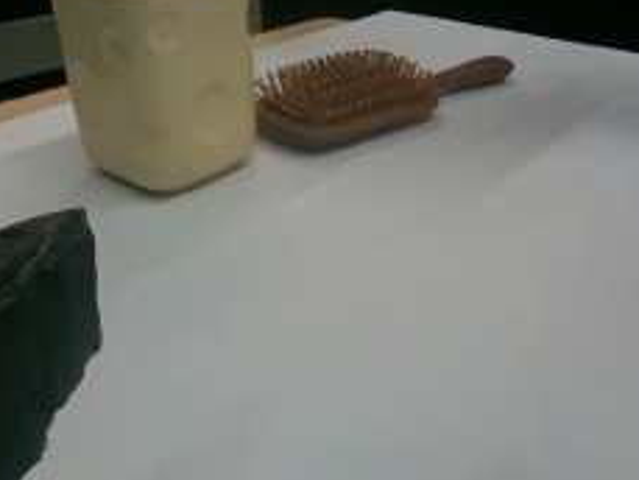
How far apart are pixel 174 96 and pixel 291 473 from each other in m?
0.20

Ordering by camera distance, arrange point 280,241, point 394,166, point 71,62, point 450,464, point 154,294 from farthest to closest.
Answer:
1. point 394,166
2. point 71,62
3. point 280,241
4. point 154,294
5. point 450,464

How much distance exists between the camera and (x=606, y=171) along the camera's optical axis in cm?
36.1

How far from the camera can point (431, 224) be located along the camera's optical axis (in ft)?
1.01

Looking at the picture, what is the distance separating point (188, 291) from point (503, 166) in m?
0.21

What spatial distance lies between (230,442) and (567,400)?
11.6 centimetres

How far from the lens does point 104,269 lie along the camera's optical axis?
277 mm

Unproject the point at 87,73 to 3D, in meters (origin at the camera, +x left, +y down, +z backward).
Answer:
(0.120, -0.086, -0.313)

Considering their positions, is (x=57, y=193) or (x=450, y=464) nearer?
(x=450, y=464)

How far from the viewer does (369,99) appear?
0.40m

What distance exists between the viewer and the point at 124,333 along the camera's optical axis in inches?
9.48

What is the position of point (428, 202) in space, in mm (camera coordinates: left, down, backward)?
(-59, -21, -328)

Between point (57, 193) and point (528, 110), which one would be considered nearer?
point (57, 193)

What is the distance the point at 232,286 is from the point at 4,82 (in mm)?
1844

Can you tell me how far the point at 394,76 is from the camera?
0.42 metres

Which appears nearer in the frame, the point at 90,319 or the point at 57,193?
the point at 90,319

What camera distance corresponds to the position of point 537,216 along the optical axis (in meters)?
0.32

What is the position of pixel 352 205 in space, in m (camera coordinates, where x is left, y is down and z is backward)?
(-0.018, -0.019, -0.326)

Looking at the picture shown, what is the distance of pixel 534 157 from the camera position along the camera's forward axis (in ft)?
1.23

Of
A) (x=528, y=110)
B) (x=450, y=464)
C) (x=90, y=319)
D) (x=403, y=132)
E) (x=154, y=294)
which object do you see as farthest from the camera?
(x=528, y=110)

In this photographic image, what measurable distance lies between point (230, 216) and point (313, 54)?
307mm

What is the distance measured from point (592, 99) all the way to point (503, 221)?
0.22 m

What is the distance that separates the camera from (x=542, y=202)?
0.33 m
